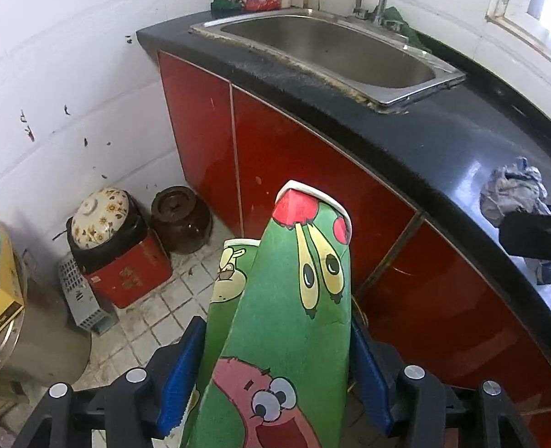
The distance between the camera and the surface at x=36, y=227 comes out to 0.686 m.
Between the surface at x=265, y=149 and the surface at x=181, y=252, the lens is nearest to the surface at x=265, y=149.
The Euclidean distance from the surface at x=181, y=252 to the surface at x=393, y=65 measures 0.915 m.
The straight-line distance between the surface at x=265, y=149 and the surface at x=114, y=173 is 0.623 m.
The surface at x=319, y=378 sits 0.089 m from the camera.
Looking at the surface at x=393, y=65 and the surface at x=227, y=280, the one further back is the surface at x=393, y=65.
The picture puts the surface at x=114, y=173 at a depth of 0.830 m.
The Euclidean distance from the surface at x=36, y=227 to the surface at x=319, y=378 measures 1.012 m.
